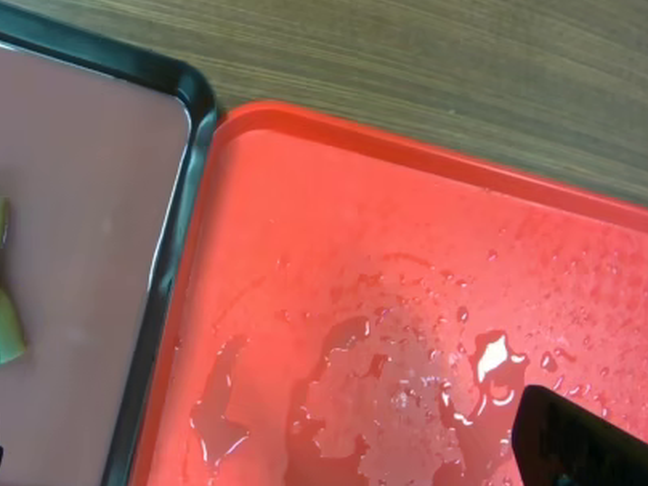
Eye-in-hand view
[request] Pick the nearer of pixel <615, 61> and pixel <567, 409>.
[reply] Pixel <567, 409>.
[request] Which is the more distant of pixel <167, 321> and pixel <568, 225>?
[reply] Pixel <568, 225>.
[request] Give the depth of pixel <388, 69> relative to the camera.
[reply] 13.9 inches.
[request] Find the real distance, not the image one, between pixel <567, 409> and pixel <615, 61>.
[reply] 16.5 inches.
[request] camera-to-pixel <528, 74> minus camera-to-pixel <270, 124>?
[reply] 3.1 inches.
[request] Find the real distance, not the image one, between pixel <568, 225> and pixel <528, 74>.
[reply] 4.5 inches.
